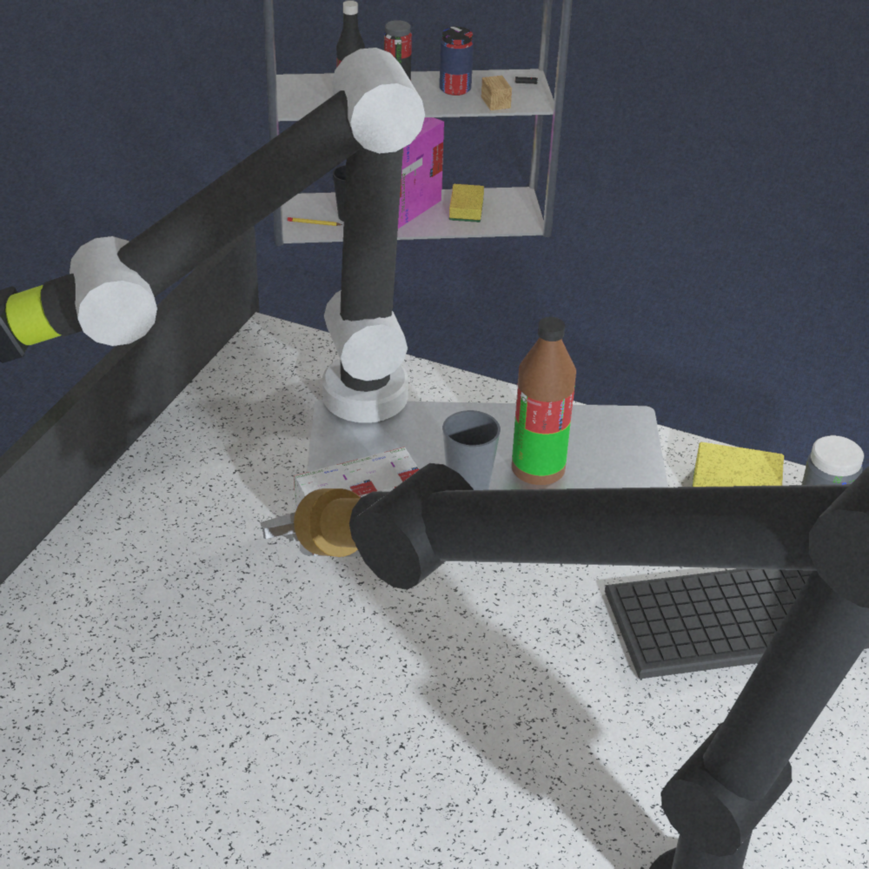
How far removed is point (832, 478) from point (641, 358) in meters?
1.426

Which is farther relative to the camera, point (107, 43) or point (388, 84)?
point (107, 43)

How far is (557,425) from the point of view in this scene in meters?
1.738

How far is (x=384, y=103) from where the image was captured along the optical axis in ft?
5.273

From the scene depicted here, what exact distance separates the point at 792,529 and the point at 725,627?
0.615 m

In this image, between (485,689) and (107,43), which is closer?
(485,689)

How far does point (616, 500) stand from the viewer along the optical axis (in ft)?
3.622

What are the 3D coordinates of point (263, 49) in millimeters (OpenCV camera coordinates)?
(-472, -1066, 4126)

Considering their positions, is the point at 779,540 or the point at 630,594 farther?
the point at 630,594

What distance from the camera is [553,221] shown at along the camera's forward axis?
3463mm

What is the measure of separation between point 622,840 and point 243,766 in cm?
37.2

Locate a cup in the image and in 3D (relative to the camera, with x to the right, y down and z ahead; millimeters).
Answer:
(471, 446), at (42, 13, 1681)

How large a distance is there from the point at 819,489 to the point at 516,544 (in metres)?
0.254

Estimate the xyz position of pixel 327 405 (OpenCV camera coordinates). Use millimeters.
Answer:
(-136, -37, 1887)

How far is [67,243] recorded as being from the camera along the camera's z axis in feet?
10.933

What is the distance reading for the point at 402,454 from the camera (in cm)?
171.6

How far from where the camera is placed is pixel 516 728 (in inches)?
59.21

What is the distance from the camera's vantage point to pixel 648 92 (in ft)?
13.074
